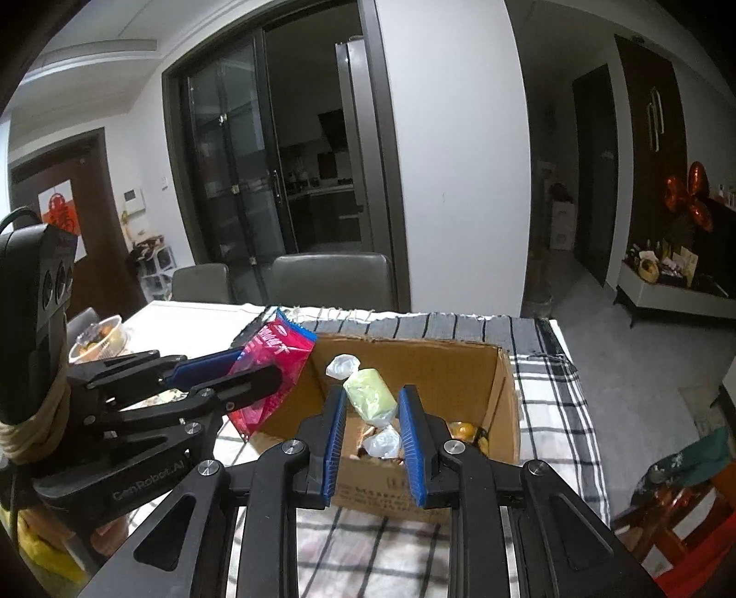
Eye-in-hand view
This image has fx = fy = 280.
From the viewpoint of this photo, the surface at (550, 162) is 97.4 inches away.
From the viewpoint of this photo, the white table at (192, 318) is 30.5 inches away.
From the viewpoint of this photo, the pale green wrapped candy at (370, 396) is 4.8 inches away.
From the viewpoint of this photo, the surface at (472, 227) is 47.5 inches away.
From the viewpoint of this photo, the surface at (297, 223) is 127.4 inches away.
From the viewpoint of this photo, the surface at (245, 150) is 54.2 inches away.
